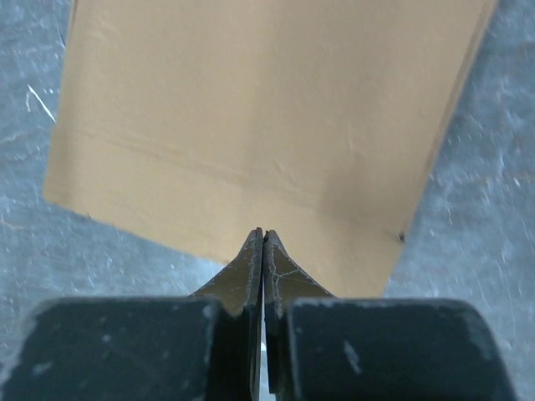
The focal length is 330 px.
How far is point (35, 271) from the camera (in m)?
0.357
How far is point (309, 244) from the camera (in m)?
0.207
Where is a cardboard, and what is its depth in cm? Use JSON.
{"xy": [216, 120], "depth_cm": 21.0}
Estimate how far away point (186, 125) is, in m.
0.215
